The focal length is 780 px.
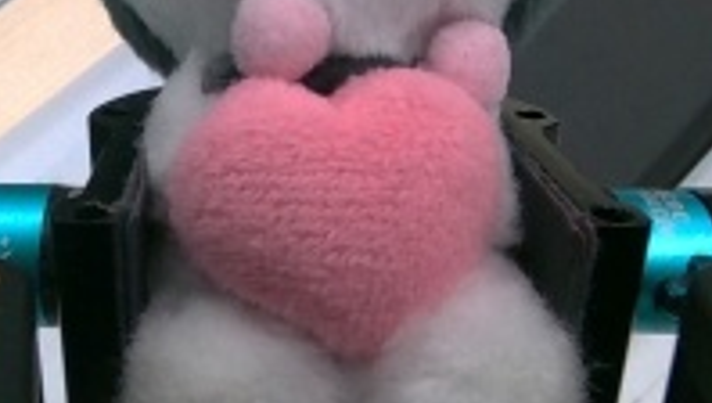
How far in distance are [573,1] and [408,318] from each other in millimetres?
302

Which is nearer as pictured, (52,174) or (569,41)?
(52,174)

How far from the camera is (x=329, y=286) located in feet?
0.23

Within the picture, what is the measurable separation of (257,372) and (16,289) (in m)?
0.02

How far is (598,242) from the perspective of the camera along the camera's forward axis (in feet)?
0.26

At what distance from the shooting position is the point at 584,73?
333 millimetres

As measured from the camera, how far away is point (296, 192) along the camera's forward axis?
2.67 inches

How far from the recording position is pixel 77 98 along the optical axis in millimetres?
326

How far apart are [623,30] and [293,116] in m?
0.30

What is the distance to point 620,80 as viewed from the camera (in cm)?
33.2

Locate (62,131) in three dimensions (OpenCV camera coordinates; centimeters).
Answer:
(-12.6, -3.0, 32.1)

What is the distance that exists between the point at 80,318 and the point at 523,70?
28.2 cm

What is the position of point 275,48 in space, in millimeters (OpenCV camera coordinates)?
(-8, -15, 76)

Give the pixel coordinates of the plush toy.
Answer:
[325, 131]

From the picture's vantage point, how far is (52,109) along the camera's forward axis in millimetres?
324

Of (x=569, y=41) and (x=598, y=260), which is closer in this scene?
(x=598, y=260)

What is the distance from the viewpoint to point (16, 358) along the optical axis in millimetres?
60
